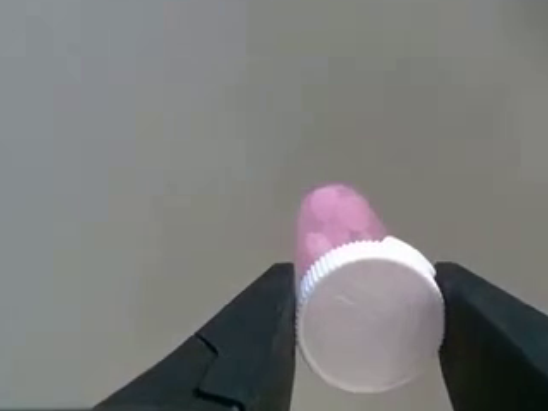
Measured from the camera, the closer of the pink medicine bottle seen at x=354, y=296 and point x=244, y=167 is the pink medicine bottle seen at x=354, y=296.
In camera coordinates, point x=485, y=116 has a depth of 7.9 inches.
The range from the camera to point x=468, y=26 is 7.9 inches.
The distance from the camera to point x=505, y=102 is 7.9 inches.
